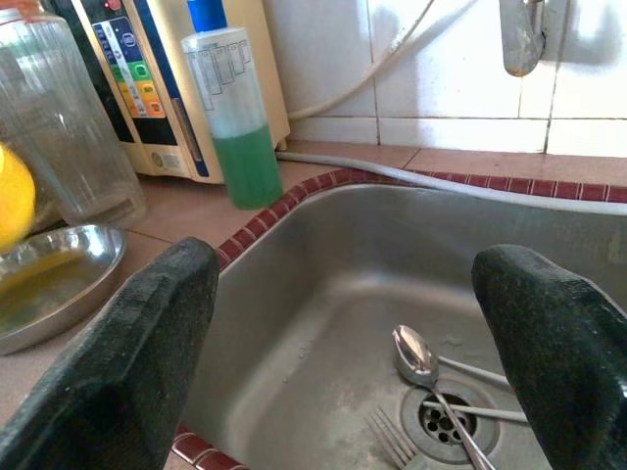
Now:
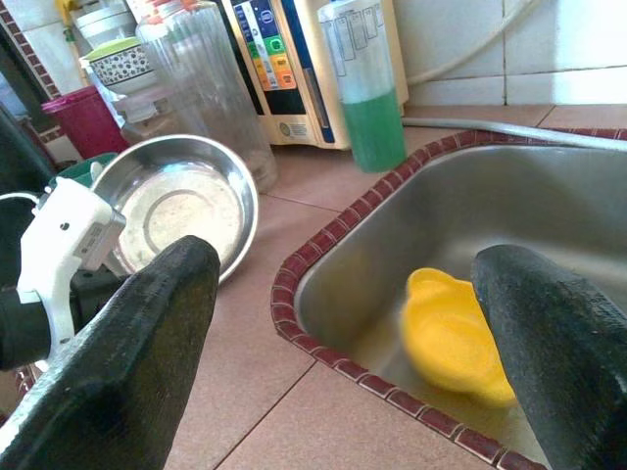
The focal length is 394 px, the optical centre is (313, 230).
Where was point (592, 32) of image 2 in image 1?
[445, 86]
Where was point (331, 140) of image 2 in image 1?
[205, 174]
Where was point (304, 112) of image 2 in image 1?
[175, 143]
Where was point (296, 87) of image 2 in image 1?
[165, 117]
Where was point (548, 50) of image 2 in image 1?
[411, 98]
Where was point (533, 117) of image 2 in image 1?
[400, 159]
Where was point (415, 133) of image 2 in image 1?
[294, 169]
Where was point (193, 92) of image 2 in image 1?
[37, 116]
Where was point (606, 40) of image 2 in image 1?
[457, 94]
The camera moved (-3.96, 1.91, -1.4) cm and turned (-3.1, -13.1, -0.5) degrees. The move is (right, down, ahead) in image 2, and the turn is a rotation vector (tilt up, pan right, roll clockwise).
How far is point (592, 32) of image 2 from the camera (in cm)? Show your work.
Match in image 1: (445, 86)
Lens distortion: small
Without the rotation = (445, 86) rotated by (3.1, 13.1, 0.5) degrees = (562, 45)
Parallax in x = 562 − 592 = -30 px
Pixels from centre = 562 − 313 = 249 px
Depth = (focal length × move right − pixels from centre × move ahead) ÷ parallax = (394 × (-3.96) − 249 × (-1.4)) ÷ (-30) = (-1560.24 − (-348.6)) ÷ (-30) = -1211.64 ÷ (-30) = 40.4 cm
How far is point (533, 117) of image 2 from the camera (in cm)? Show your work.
Match in image 1: (400, 159)
Lens distortion: small
Without the rotation = (400, 159) rotated by (3.1, 13.1, 0.5) degrees = (504, 131)
Parallax in x = 504 − 533 = -29 px
Pixels from centre = 504 − 313 = 191 px
Depth = (focal length × move right − pixels from centre × move ahead) ÷ parallax = (394 × (-3.96) − 191 × (-1.4)) ÷ (-29) = (-1560.24 − (-267.4)) ÷ (-29) = -1292.84 ÷ (-29) = 44.6 cm
